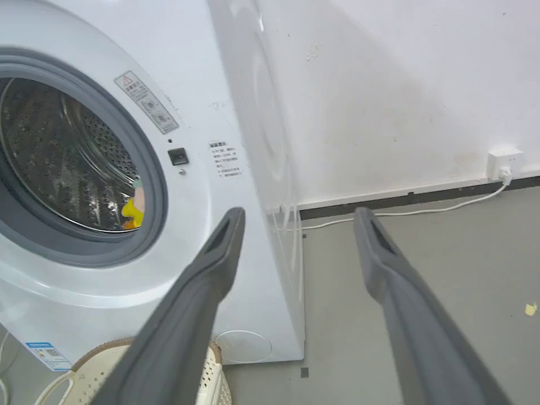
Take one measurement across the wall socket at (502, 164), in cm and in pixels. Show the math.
Actual size ≈ 11.3 cm
Endpoints: (487, 164), (523, 164)
Apparent size = 523 − 487 = 36 px
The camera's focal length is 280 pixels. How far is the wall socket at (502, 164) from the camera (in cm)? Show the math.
Depth = focal length × actual size / apparent size = 280 × 11.3 / 36 = 87.9 cm
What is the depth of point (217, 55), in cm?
28.9
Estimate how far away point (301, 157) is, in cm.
92.2
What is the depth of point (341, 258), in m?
0.83
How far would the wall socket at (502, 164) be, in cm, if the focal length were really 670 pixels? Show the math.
Depth = focal length × actual size / apparent size = 670 × 11.3 / 36 = 210.3 cm
